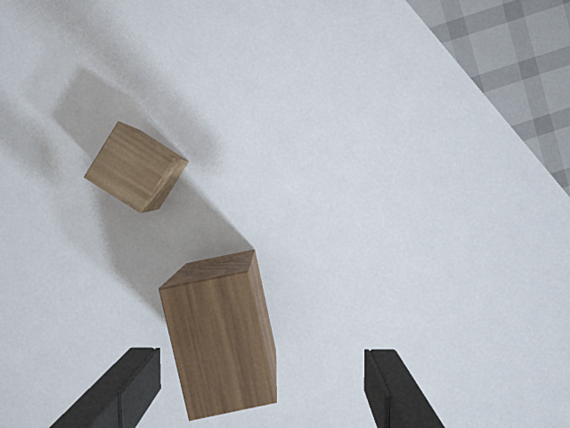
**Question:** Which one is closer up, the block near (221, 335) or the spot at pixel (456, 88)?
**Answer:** The block near (221, 335)

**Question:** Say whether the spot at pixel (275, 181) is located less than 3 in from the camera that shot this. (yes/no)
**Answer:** No

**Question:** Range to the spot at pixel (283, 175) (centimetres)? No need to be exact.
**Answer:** 19 cm

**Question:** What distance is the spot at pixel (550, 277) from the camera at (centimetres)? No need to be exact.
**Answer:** 20 cm

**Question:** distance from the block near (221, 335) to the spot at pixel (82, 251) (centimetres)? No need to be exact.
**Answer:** 9 cm

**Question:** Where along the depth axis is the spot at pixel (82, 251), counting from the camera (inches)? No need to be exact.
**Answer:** 8 in

